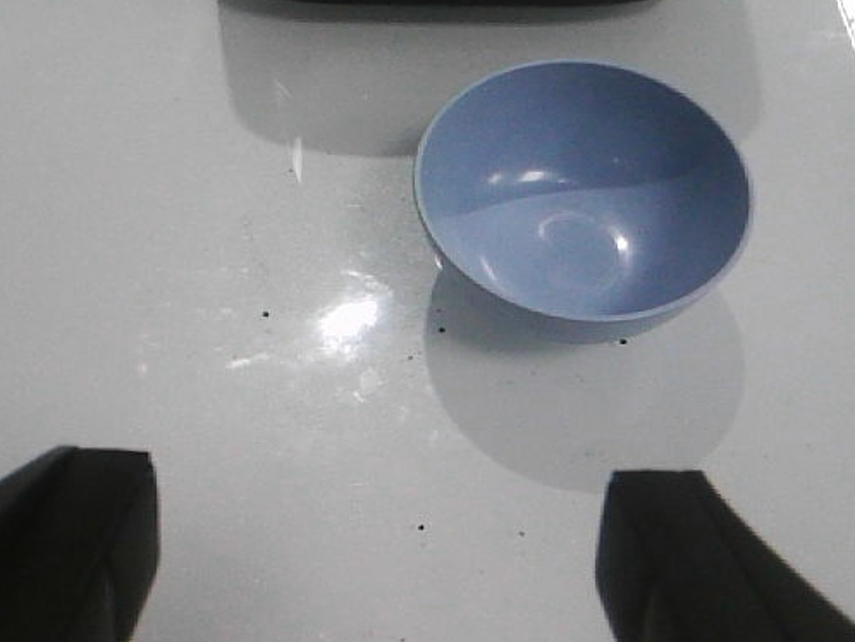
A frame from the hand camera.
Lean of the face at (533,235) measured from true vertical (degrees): 87 deg
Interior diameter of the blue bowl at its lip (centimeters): 12.8 centimetres
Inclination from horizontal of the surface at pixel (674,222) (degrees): 61 deg
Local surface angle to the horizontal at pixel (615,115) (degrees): 70 deg
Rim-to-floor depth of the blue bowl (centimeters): 5.5 centimetres
